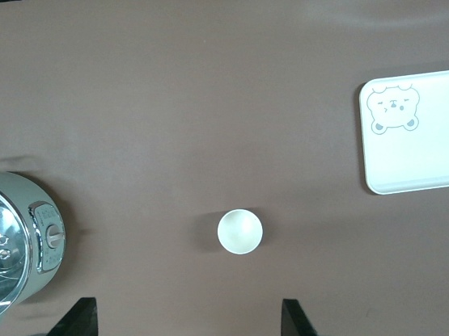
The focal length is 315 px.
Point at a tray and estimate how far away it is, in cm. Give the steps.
Pixel: (399, 161)
Edges: (410, 75), (420, 190)
Size in pixels = sqrt((420 - 410)^2 + (190 - 75)^2) = 115 px
Physical size: about 22.3 cm
Depth = focal length * physical size / size in pixels = 315 * 22.3 / 115 = 61.1 cm
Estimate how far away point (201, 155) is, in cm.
60.8
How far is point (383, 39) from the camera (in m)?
0.595
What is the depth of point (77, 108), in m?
0.600
